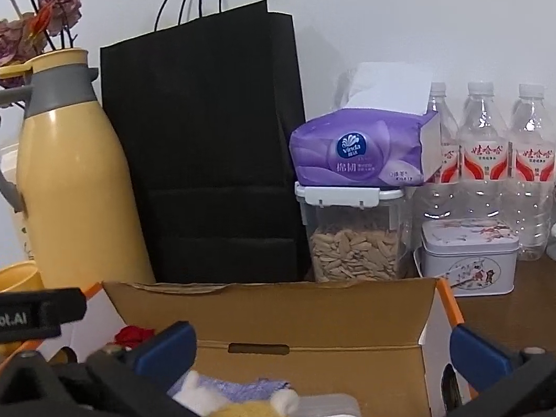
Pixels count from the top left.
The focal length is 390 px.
est. length of the purple tissue pack ... 154 mm
distance camera to the yellow mug ... 350 mm
range the purple tissue pack seen at (348, 147) to the yellow mug seen at (27, 279) ... 388 mm
